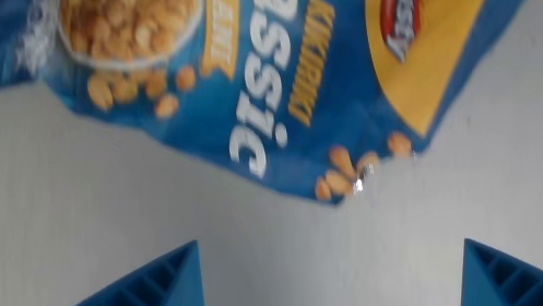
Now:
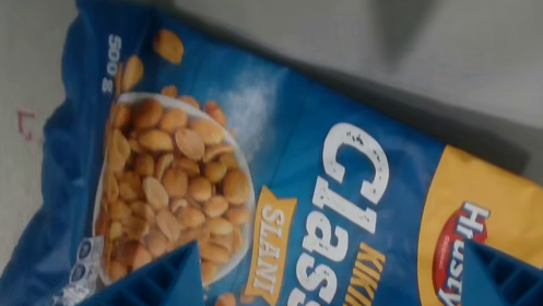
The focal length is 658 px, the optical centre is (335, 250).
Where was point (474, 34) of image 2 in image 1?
out of view
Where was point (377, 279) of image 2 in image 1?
[328, 35]
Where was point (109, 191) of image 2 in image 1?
out of view
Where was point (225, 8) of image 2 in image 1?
out of view
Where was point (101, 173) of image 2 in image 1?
out of view
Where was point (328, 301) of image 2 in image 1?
[282, 63]
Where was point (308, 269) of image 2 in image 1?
[262, 30]
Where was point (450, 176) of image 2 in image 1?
out of view
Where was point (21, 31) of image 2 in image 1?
out of view
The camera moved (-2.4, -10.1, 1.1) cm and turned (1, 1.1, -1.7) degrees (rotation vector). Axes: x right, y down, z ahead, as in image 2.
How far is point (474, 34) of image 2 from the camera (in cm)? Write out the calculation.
In image 1: out of view, so can't triangulate
Depth ~ 26.1 cm
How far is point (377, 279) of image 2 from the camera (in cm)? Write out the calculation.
In image 1: (328, 35)
Lens distortion: small
Without the rotation = (328, 35) rotated by (-1, -1.1, 1.7) degrees = (322, 47)
Shift in y = 47 - 279 = -232 px
Pixels from centre = 47 - 250 = -203 px
Depth = (focal length * move down - pixels from centre * move ahead) / shift = (658 * (-10.1) - (-203) * 1.1) / (-232) = (-6645.8 - (-223.3)) / (-232) = -6422.5 / (-232) = 27.7 cm
